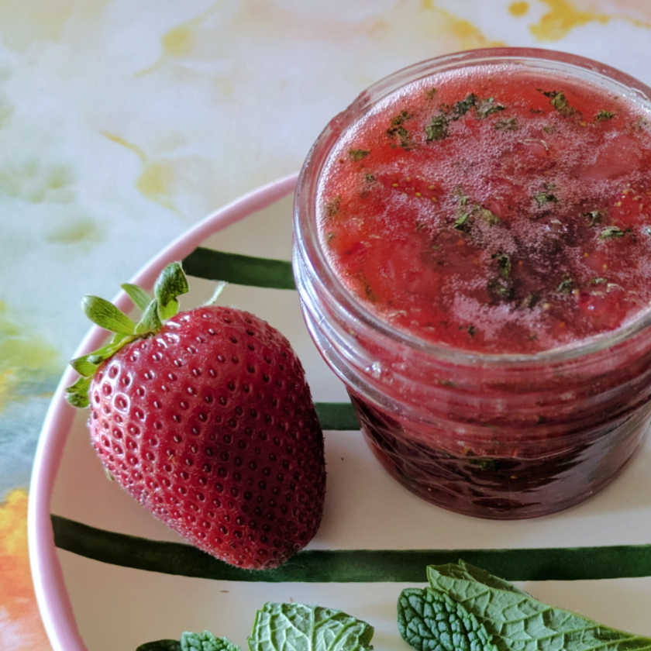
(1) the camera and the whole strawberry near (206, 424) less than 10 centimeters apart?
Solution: No
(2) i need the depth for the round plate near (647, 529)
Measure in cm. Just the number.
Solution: 29.1
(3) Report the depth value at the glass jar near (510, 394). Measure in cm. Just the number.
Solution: 25.4
